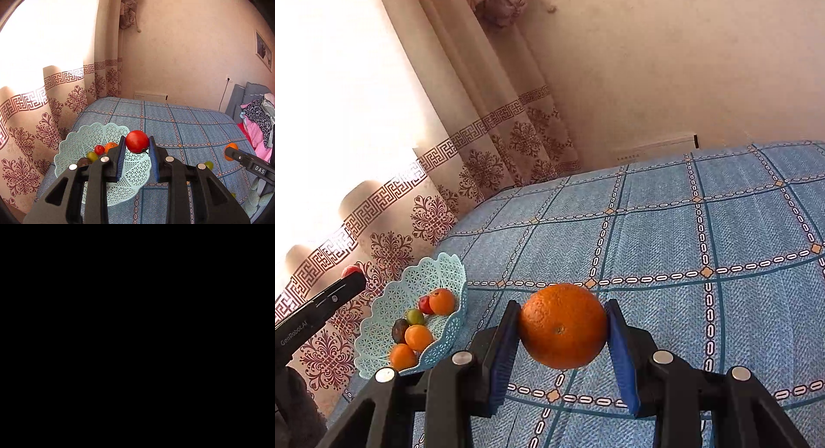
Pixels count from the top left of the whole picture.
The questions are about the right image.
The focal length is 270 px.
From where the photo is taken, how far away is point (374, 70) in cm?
48.1

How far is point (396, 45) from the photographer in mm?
506

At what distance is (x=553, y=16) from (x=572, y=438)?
133.8cm

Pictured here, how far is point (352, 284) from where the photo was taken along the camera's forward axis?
17.9 cm

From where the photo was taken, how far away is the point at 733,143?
980 mm

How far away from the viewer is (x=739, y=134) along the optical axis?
94.3 centimetres

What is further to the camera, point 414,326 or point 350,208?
point 350,208

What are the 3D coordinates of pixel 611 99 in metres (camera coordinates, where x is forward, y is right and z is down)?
(1.099, 0.272, -0.568)

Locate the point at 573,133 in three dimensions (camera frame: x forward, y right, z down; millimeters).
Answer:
(1266, 112, -450)

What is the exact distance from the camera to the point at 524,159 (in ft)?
3.128

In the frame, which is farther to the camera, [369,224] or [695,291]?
[369,224]

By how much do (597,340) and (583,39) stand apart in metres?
1.220

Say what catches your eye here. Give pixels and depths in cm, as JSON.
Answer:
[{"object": "blue checked bedspread", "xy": [759, 257], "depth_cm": 20.6}, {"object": "small red fruit", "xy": [426, 304], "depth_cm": 35.0}, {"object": "basket", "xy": [444, 270], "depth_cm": 38.3}]

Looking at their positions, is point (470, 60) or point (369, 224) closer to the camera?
point (369, 224)

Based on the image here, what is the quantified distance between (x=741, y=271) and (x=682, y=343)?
96 millimetres

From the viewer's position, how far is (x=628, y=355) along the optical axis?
0.252ft

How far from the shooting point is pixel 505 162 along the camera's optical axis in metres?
0.838

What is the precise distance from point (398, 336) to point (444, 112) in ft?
1.915
